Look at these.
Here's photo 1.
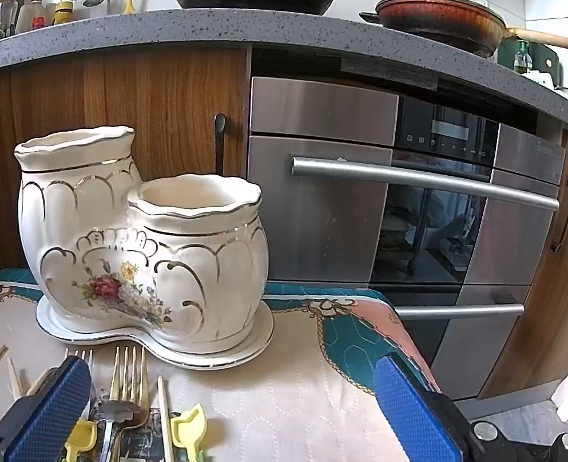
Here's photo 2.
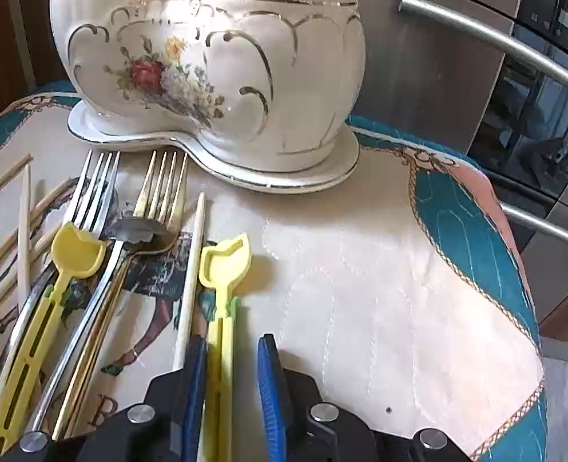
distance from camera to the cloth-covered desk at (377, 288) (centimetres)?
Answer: Around 15.3 centimeters
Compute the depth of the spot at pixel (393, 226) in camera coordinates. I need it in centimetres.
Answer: Around 18.2 centimeters
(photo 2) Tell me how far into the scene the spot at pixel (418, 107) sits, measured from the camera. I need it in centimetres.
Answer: Around 40.2 centimeters
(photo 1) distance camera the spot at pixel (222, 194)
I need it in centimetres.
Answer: Around 23.2 centimeters
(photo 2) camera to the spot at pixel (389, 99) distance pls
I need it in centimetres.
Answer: Around 40.5 centimeters
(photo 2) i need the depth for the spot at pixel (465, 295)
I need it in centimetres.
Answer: Around 15.7 centimeters
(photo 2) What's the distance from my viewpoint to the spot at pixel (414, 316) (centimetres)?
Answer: Around 14.5 centimeters
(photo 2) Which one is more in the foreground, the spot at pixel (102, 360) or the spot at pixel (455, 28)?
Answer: The spot at pixel (102, 360)
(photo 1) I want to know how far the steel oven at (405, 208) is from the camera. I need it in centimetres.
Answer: Around 50.1 centimeters
